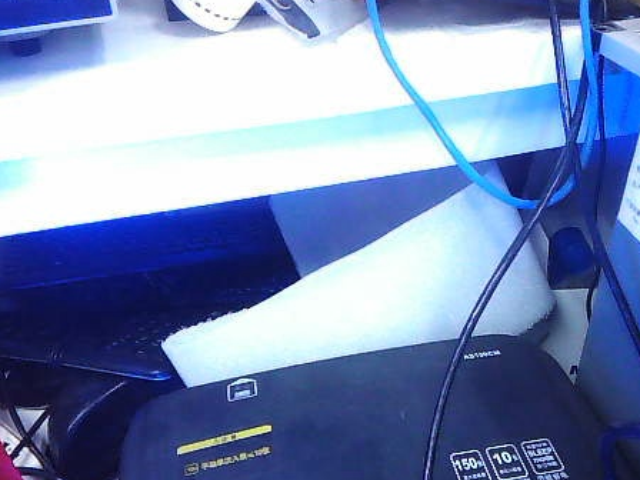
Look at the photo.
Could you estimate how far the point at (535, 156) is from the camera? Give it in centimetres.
44.0 cm.
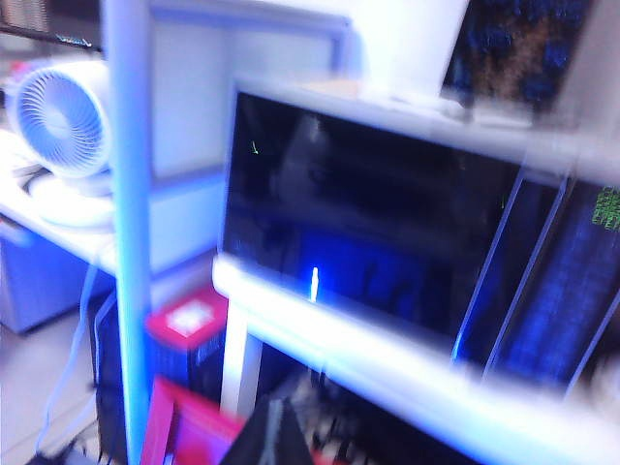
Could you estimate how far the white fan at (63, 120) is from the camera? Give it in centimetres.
78.1 cm.
